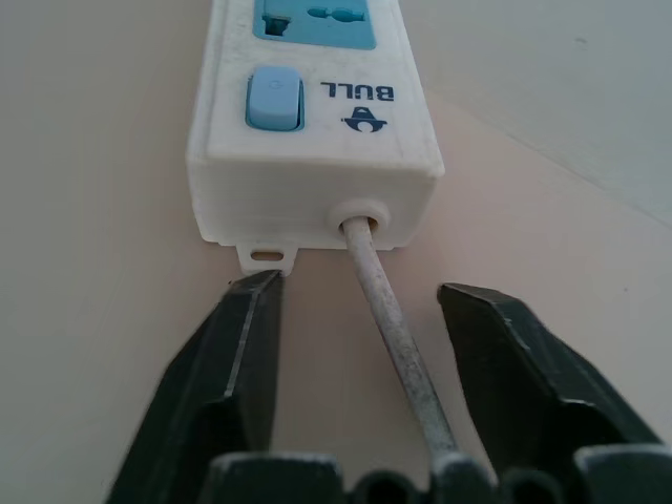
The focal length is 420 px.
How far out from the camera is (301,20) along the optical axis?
4.73 inches

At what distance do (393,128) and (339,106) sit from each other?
0.014 metres

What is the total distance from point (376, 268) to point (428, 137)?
35 millimetres

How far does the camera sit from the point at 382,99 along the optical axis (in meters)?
0.107

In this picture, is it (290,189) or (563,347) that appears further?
(290,189)

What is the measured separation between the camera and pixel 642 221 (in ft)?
0.509

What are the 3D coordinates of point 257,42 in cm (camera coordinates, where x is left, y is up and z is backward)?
(2.0, 5.8, -11.4)

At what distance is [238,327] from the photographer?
7.1 cm

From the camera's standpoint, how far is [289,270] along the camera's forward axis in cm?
11.8

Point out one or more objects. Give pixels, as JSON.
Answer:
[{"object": "thin white cable", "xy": [394, 327]}]

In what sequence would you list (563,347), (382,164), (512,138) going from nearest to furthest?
(563,347)
(382,164)
(512,138)

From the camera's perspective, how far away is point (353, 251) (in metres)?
0.100

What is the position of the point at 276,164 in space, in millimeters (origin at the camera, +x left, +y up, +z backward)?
(12, 19, -91)

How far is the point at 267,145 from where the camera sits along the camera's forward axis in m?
0.091

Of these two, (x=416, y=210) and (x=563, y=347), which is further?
(x=416, y=210)

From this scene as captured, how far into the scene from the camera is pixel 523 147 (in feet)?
0.546
